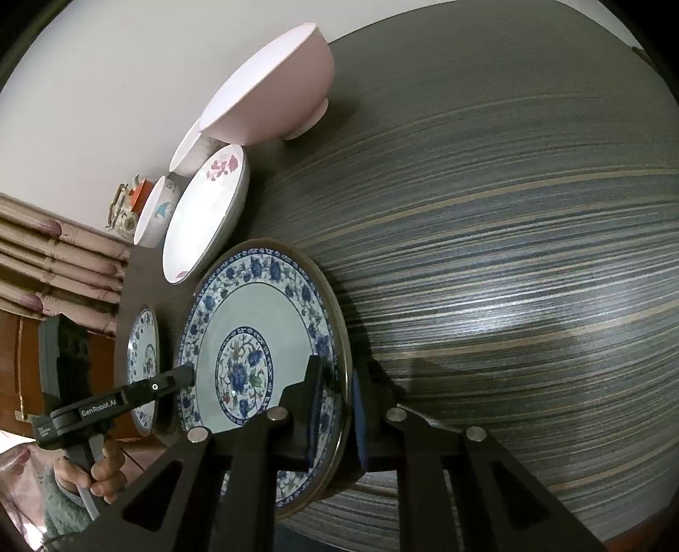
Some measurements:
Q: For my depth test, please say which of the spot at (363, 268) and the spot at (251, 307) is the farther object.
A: The spot at (251, 307) sits farther back.
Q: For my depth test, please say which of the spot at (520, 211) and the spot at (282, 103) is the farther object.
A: The spot at (282, 103) sits farther back.
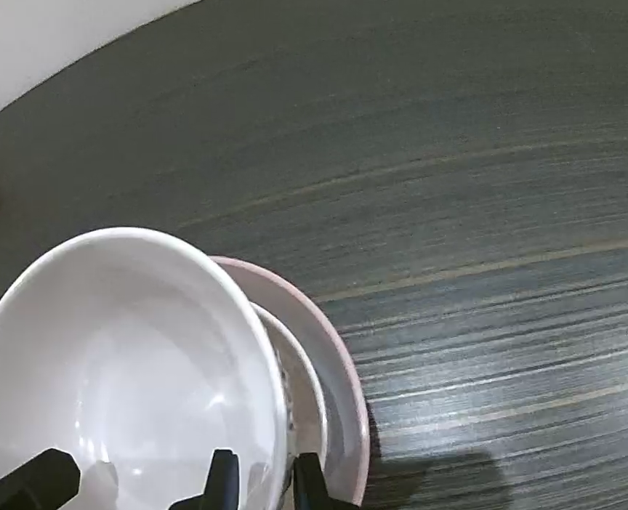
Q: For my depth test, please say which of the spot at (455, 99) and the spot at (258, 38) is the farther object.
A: The spot at (258, 38) sits farther back.
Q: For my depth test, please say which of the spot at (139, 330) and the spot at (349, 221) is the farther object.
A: The spot at (349, 221) sits farther back.
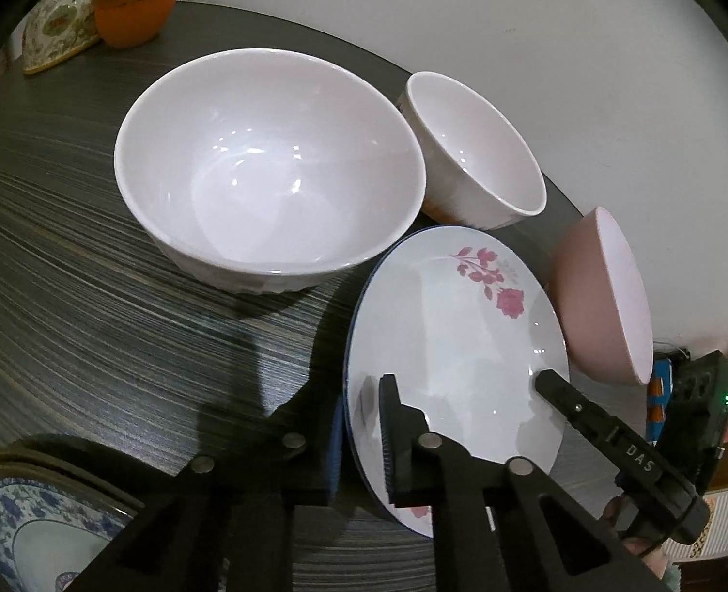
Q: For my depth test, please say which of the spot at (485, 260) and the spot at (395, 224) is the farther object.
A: The spot at (485, 260) sits farther back.
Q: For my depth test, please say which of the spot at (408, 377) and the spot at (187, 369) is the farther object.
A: The spot at (408, 377) sits farther back.
